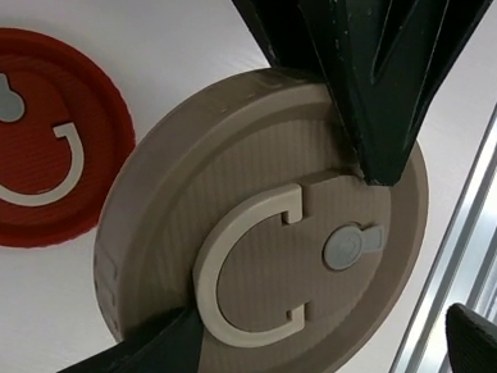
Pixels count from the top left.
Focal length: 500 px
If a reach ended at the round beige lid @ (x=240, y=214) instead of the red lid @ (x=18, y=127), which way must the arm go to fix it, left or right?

left

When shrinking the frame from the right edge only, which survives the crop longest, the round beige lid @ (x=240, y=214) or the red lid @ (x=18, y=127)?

the red lid

